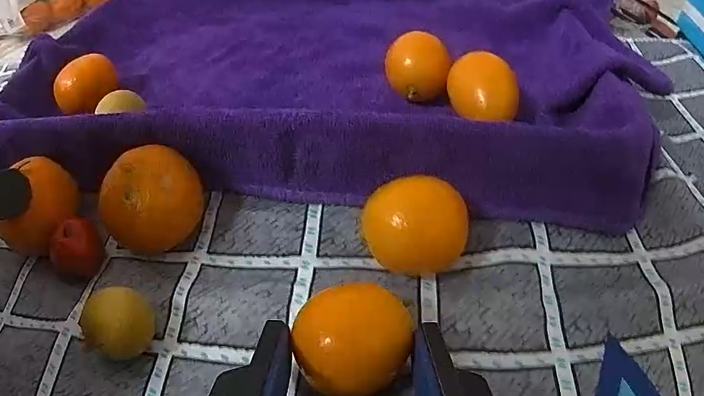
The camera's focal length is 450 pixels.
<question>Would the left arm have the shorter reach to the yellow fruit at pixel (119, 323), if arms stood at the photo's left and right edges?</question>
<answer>yes</answer>
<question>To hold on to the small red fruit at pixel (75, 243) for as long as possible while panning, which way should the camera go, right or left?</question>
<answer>left</answer>
